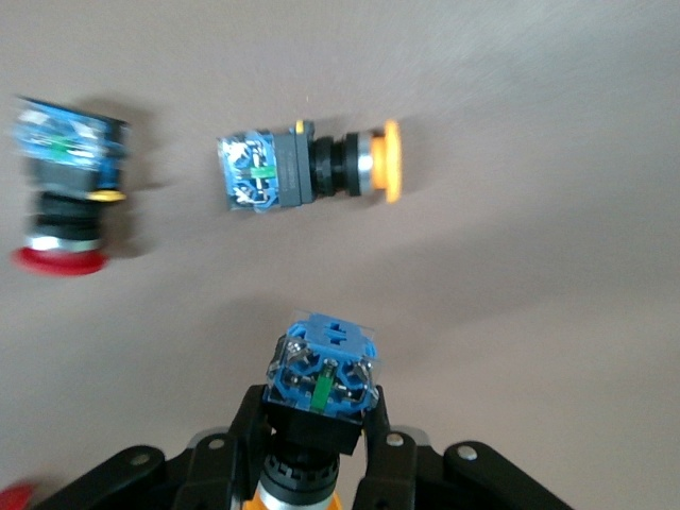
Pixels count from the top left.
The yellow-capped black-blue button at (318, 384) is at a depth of 13 cm.
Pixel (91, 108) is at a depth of 20 cm.
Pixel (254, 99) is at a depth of 20 cm.
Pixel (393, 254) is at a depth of 22 cm.
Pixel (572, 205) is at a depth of 22 cm.
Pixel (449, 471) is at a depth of 11 cm.
